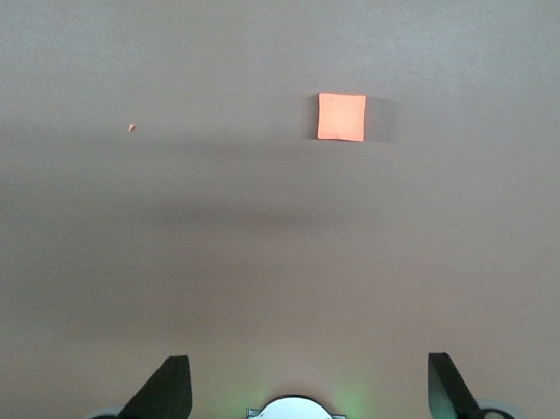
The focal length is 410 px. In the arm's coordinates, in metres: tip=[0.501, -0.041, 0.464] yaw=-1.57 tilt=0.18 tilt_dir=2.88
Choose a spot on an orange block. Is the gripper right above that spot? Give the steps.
Orange block: at (341, 109)
Where the gripper would land: (340, 163)
Error right in the picture ≈ 0.003 m
Error up in the picture ≈ 0.082 m
Picture right, in the arm's axes = (cos(yaw), sin(yaw)) = (cos(-1.57), sin(-1.57)) = (0.001, -1.000)
Picture up, in the arm's axes = (-sin(yaw), cos(yaw)) = (1.000, 0.001)
Move = error right × picture right + error up × picture up = 0.003 × (0.001, -1.000) + 0.082 × (1.000, 0.001) = (0.082, -0.003) m
Target = tip + move = (0.501, -0.041) + (0.082, -0.003) = (0.583, -0.044) m
Distance to move = √(0.082² + (-0.003)²) = 0.082 m
Lined up (within 0.02 m)? 0.082 ≥ 0.02, so no
